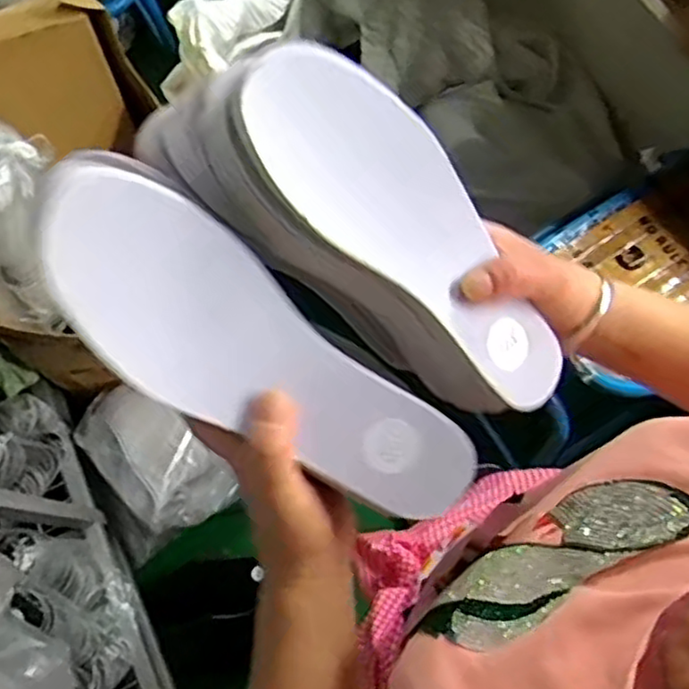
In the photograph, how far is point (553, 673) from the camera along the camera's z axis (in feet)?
0.818

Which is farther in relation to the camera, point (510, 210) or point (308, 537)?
point (510, 210)

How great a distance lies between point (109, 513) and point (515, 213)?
2.855ft

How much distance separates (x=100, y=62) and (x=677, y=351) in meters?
0.992

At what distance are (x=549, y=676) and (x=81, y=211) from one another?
25.7cm

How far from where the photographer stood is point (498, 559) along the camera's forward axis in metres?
0.340

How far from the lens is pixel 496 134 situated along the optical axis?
1174 millimetres

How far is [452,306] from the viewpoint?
0.356 meters

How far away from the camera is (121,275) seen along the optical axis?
30.6 centimetres

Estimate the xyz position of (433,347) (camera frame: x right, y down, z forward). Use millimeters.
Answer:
(48, 2, 376)

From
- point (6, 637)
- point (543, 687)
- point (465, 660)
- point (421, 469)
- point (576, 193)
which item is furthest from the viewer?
point (576, 193)

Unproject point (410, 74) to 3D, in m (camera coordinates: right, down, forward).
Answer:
(0.119, -0.488, 1.269)

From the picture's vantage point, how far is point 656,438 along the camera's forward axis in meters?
0.339

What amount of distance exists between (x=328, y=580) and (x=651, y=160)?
34.06 inches

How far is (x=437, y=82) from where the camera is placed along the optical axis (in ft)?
4.204

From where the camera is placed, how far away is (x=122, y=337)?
30.7cm

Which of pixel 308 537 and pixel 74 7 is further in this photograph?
pixel 74 7

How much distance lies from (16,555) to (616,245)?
0.860m

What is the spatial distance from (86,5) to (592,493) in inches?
40.11

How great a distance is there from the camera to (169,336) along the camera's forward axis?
316 millimetres

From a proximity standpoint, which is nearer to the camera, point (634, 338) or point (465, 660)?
point (465, 660)

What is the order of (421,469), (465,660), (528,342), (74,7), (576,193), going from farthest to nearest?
(576,193) > (74,7) > (528,342) > (421,469) > (465,660)

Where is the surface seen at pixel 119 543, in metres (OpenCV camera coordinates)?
(-0.388, 0.343, 1.208)
